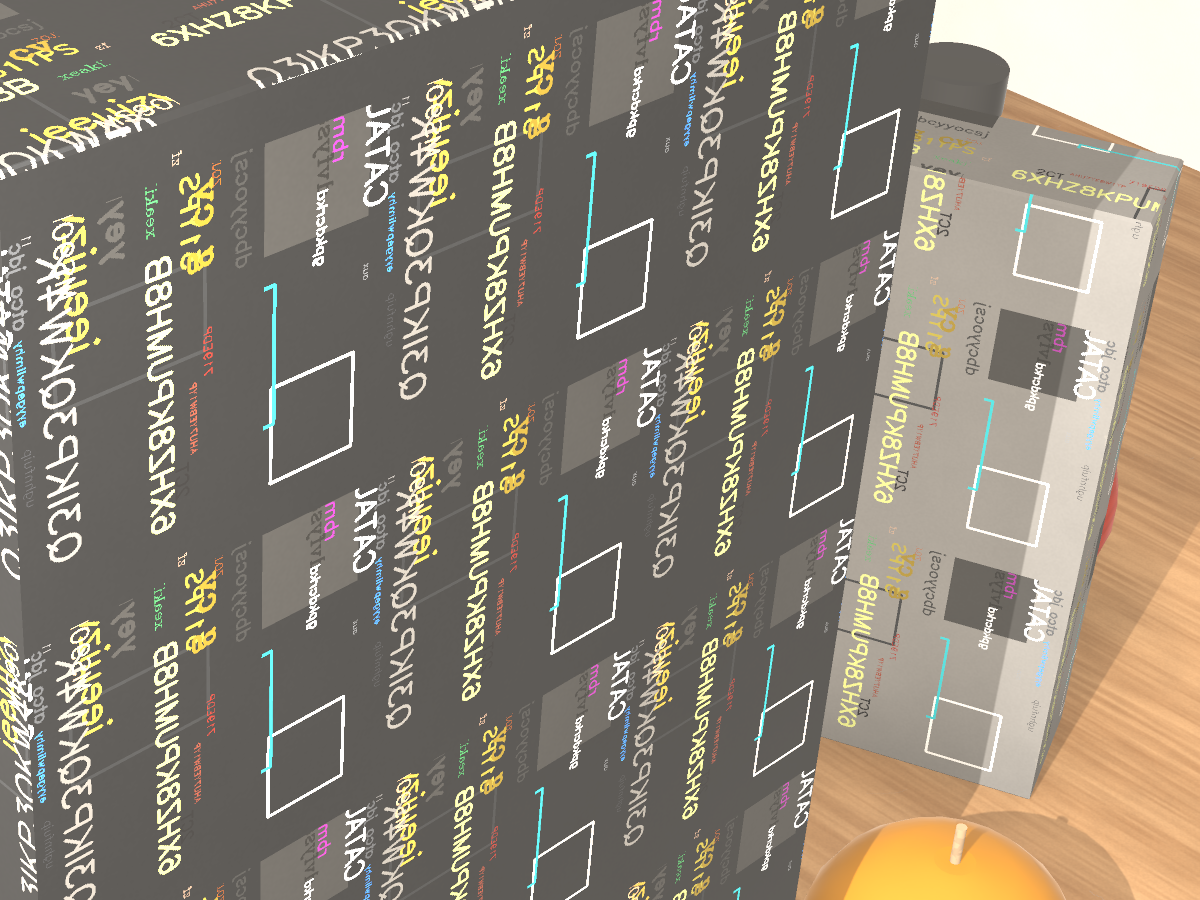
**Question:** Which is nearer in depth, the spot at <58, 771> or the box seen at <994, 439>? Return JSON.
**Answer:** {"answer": "spot at <58, 771>"}

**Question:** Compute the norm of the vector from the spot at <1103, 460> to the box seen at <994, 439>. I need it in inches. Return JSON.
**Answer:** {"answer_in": 1.1}

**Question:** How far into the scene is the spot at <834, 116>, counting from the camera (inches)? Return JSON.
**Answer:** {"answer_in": 17.2}

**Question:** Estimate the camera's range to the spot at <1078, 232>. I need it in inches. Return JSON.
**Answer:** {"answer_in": 24.7}

